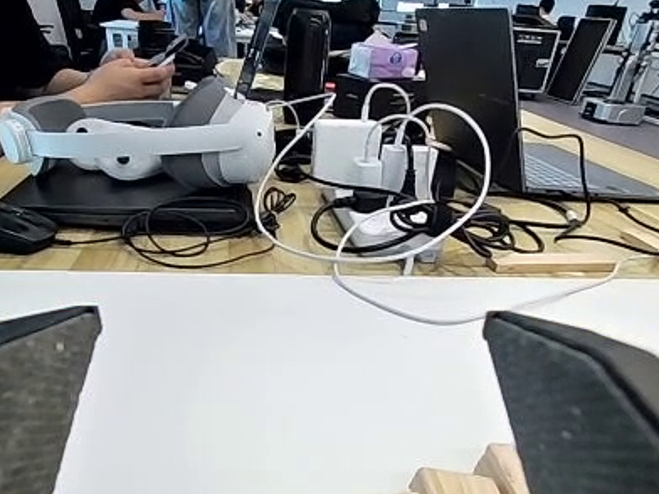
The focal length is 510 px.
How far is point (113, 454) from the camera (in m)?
0.257
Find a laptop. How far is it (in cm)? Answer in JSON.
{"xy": [548, 165], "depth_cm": 84.5}
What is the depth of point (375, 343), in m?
0.360
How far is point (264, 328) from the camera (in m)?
0.366
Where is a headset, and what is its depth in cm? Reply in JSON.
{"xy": [207, 140], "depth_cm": 50.4}
